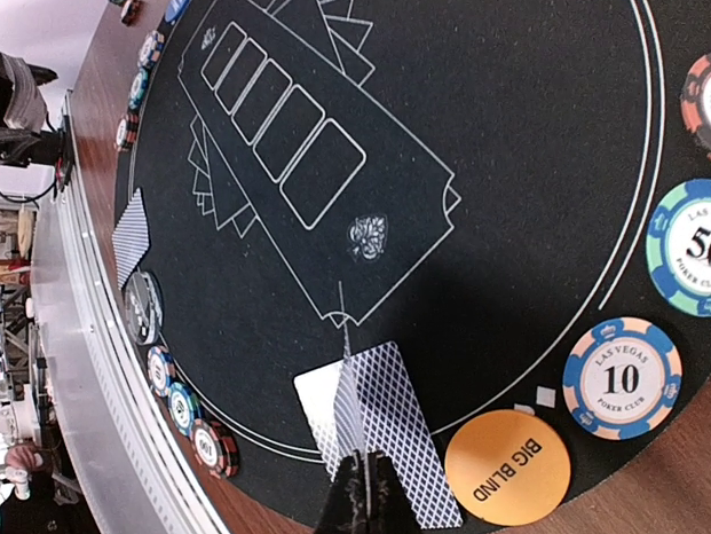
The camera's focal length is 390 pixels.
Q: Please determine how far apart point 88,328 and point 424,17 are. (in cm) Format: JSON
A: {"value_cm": 48.1}
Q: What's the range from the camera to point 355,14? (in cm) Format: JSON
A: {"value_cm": 16.7}
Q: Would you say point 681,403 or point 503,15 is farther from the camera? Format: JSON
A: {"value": "point 503,15"}
